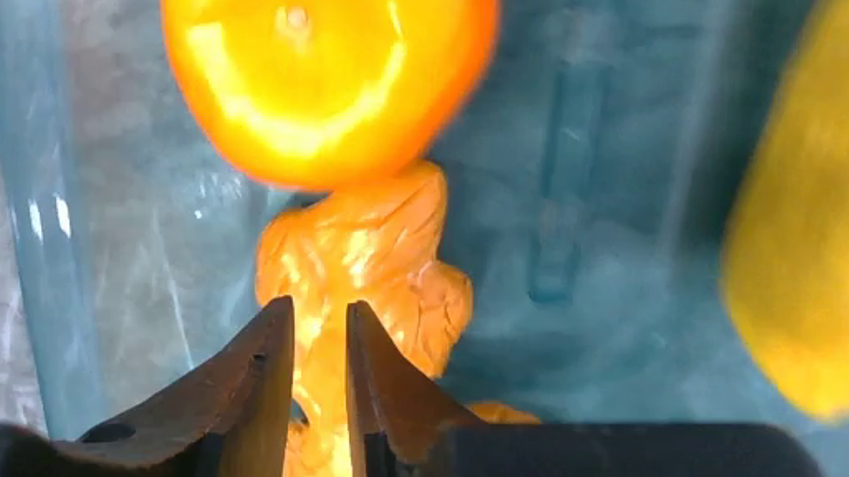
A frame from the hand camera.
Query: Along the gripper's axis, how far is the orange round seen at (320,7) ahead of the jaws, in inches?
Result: Around 1.8 in.
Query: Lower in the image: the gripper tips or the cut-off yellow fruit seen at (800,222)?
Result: The gripper tips.
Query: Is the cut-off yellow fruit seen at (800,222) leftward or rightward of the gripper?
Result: Right.
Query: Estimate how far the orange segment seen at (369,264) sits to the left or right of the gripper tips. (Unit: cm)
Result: 1.3 cm right.
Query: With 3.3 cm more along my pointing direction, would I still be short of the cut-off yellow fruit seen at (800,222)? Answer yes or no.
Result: No.
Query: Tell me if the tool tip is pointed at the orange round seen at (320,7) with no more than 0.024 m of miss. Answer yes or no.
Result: No.
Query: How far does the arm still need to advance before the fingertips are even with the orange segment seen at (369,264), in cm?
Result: Around 2.7 cm.
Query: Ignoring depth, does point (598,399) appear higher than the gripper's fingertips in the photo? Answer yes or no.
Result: No.
